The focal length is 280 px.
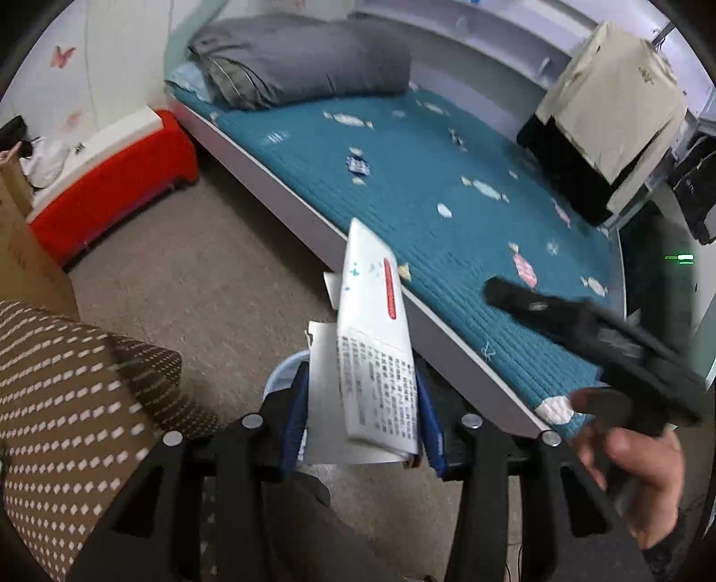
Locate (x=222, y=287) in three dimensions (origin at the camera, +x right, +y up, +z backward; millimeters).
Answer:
(-484, 41, -880)

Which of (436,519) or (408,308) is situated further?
(436,519)

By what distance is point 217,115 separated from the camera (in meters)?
0.691

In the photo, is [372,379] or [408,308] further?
[408,308]

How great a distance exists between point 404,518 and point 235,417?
618 mm

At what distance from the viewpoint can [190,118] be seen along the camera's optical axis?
0.775m

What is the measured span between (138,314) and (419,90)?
1.716 metres

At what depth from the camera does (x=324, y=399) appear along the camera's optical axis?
102 millimetres

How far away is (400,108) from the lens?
0.973 m

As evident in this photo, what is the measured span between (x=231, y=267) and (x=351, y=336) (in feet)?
3.133

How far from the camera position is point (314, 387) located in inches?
4.16

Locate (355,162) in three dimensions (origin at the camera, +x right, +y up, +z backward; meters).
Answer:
(-0.015, 0.365, -0.675)

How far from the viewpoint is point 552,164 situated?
0.856 meters

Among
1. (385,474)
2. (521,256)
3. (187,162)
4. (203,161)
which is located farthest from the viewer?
(203,161)

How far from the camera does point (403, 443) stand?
0.277 ft

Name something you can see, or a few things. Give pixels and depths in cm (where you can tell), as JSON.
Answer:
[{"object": "flat white carton", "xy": [374, 340], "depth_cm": 10.5}, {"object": "brown dotted tablecloth", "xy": [67, 403]}, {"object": "pale blue trash bin", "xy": [287, 374]}]

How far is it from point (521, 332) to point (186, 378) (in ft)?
3.028

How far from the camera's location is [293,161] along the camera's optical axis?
623mm
